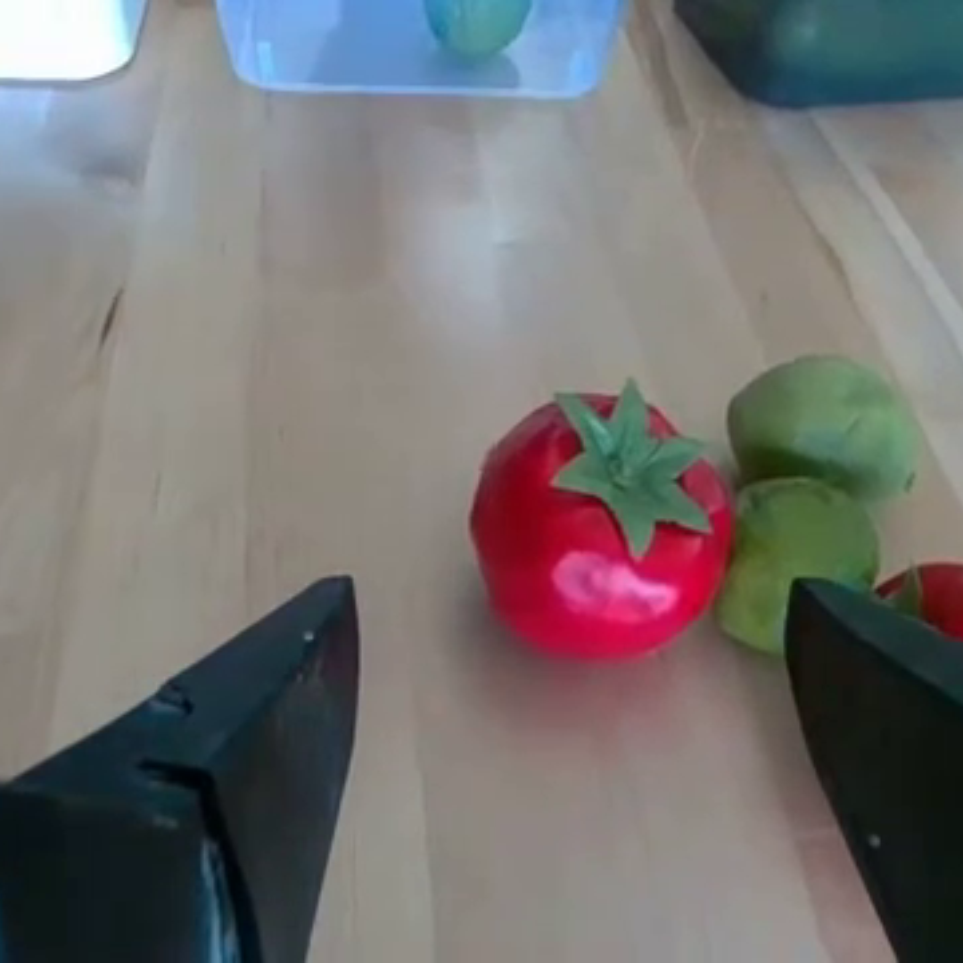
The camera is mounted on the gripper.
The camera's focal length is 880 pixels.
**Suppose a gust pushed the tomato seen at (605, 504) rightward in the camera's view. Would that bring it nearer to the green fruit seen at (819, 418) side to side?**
Yes.

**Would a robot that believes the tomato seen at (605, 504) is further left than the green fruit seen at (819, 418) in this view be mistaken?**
No.

